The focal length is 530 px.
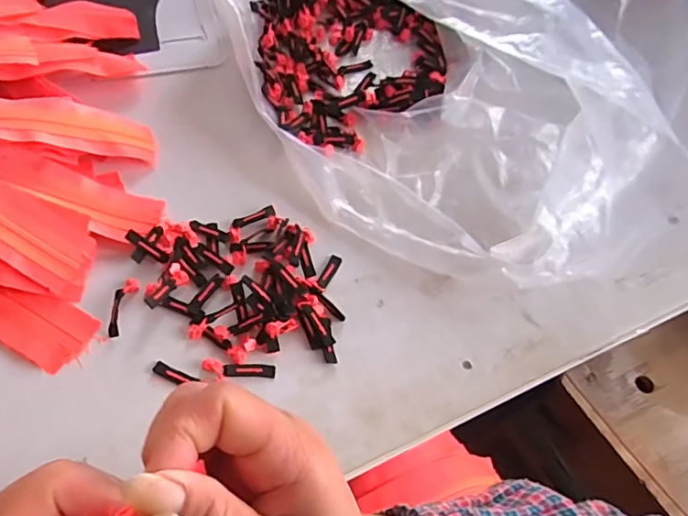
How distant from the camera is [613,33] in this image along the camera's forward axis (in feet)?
2.649

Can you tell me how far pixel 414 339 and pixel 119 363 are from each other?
0.278 m

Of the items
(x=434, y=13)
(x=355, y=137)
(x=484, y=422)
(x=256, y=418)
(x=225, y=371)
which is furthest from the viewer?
(x=484, y=422)

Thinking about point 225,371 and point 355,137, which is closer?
point 225,371

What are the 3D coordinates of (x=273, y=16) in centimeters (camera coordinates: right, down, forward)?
(-9.5, -29.5, 69.9)

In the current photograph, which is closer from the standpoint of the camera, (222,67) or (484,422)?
(222,67)

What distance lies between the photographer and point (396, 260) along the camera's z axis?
0.554 meters

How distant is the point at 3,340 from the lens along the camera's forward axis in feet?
1.420

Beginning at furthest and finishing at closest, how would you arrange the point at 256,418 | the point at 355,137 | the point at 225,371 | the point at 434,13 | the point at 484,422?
1. the point at 484,422
2. the point at 355,137
3. the point at 434,13
4. the point at 225,371
5. the point at 256,418

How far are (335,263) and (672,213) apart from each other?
386 millimetres

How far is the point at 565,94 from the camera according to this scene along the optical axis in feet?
2.147

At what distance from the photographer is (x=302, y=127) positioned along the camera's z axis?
2.076ft

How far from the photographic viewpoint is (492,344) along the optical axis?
1.718 ft

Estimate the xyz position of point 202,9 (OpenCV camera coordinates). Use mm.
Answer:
(-192, -319, 722)

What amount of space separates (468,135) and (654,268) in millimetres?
241

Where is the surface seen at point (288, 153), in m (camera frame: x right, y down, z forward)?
(-0.067, -0.112, 0.604)

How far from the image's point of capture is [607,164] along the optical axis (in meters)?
0.632

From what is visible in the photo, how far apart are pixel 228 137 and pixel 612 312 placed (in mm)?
448

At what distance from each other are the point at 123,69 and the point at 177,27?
10.8cm

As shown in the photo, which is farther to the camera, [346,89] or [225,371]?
[346,89]

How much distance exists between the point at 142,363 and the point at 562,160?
1.616 ft

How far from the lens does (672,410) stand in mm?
740

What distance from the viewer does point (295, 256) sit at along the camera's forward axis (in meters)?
0.529
